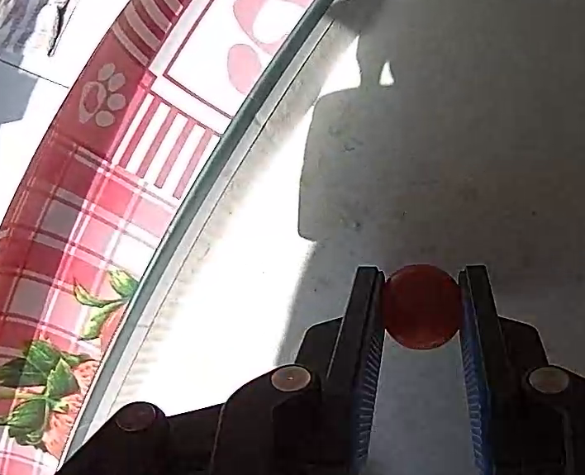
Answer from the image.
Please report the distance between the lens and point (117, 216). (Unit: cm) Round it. Approx. 15 cm.
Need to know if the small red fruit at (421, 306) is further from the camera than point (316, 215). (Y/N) N.
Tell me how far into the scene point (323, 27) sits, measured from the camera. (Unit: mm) Approx. 131 mm.
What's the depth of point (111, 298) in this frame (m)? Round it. Approx. 0.16 m.
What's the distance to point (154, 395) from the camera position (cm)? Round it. Approx. 15 cm.
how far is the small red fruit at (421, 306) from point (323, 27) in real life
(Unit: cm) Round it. Approx. 8 cm.
